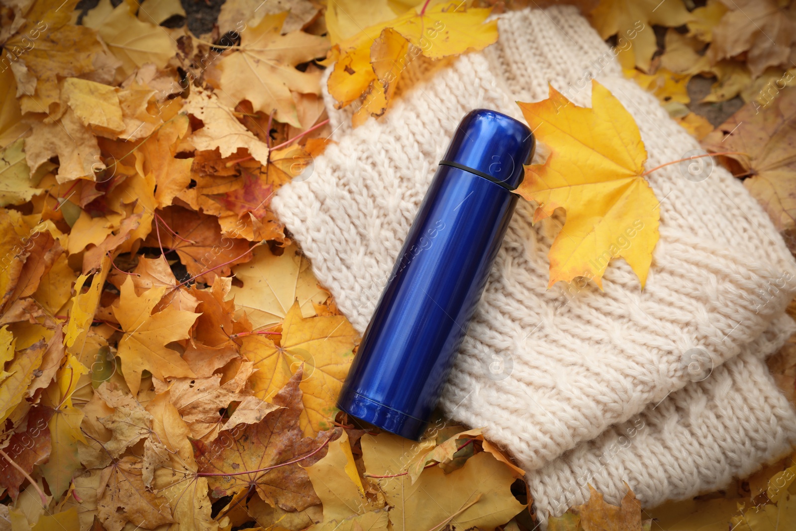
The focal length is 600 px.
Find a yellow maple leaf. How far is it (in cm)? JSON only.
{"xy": [591, 185], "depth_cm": 44.3}
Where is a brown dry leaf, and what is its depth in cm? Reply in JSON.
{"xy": [266, 455], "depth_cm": 45.4}
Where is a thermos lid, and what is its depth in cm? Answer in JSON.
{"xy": [492, 147], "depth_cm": 42.8}
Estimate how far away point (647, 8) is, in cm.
56.5
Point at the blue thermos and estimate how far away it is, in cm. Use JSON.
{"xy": [438, 276], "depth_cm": 43.3}
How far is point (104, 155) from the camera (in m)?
0.511
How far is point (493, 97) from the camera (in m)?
0.490
